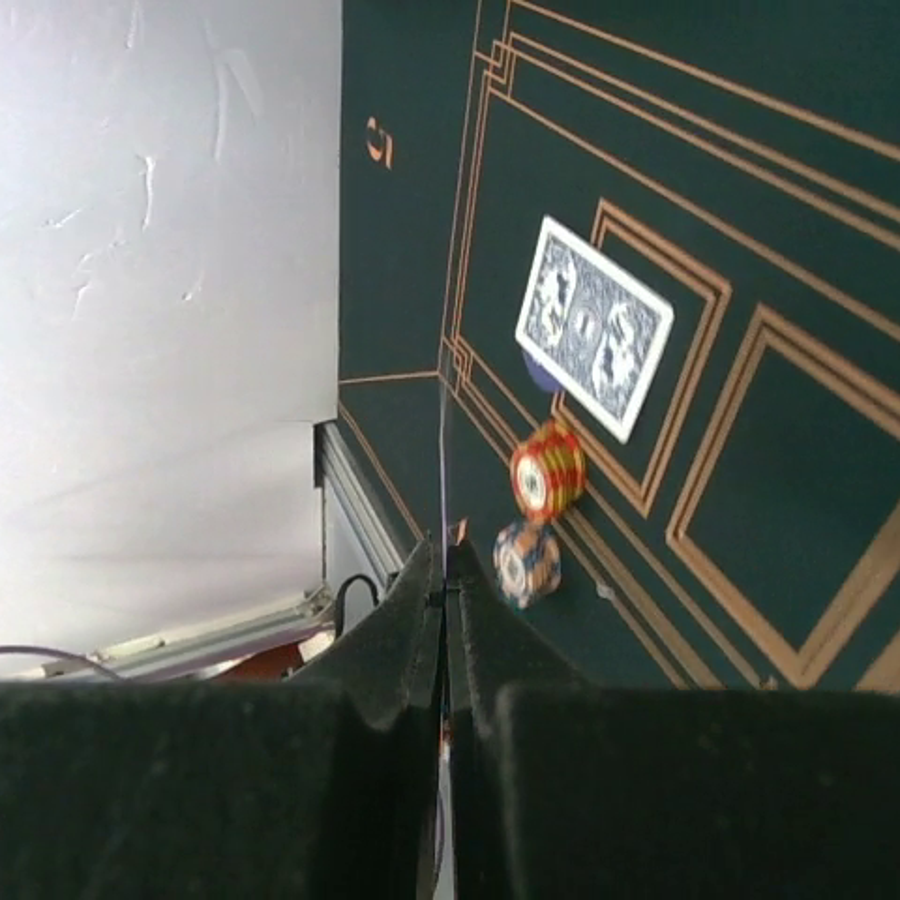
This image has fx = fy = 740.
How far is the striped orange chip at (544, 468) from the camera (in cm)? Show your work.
Actual span: about 3.9 cm
Endpoints: (521, 442), (575, 501)
Span in the image = sqrt((575 - 521)^2 + (501 - 442)^2) = 80 px
Depth = focal length * actual span / span in the image = 740 * 3.9 / 80 = 36.1 cm
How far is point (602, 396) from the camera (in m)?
0.319
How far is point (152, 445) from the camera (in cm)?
72.2
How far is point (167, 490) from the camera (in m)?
0.766
